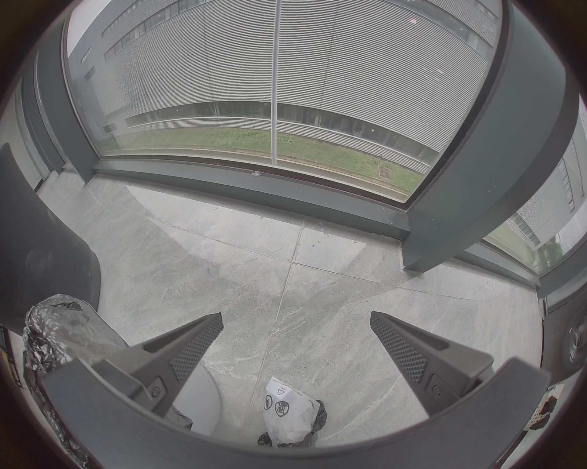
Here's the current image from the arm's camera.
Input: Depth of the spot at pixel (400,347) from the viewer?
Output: 5.8 centimetres
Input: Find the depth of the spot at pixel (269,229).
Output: 36.0 centimetres
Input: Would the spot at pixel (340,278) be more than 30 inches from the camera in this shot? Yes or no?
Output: no
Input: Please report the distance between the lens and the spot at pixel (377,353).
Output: 24.1 centimetres
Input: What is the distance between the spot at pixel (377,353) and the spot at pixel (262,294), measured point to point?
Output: 25.2 centimetres
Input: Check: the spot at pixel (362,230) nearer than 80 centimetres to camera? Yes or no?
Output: yes
